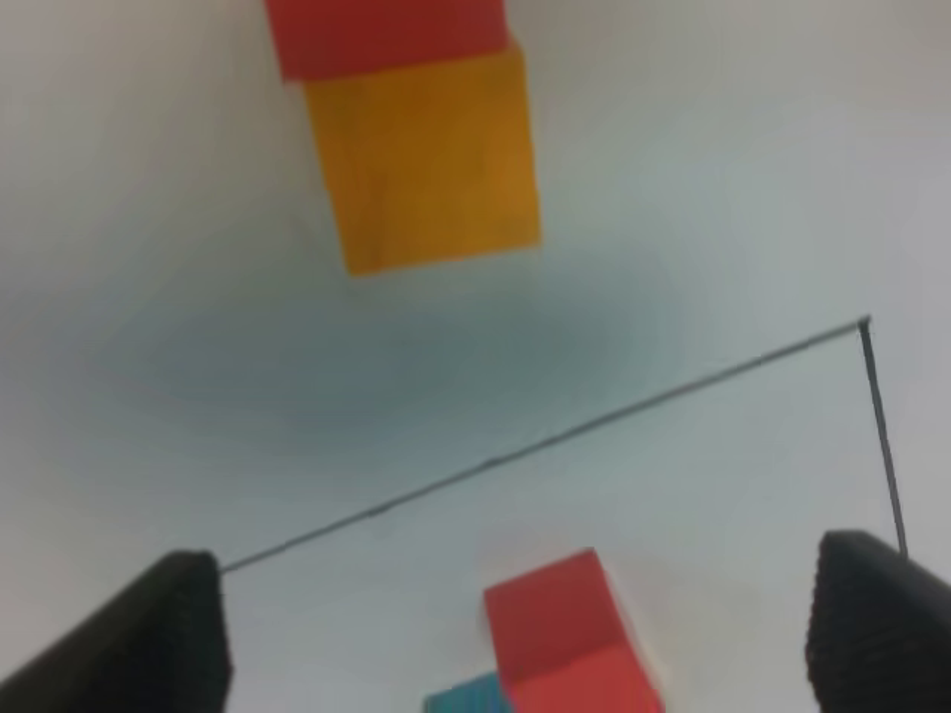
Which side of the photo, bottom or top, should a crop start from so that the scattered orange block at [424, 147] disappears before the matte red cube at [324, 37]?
bottom
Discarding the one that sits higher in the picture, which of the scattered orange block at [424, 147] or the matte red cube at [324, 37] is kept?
the scattered orange block
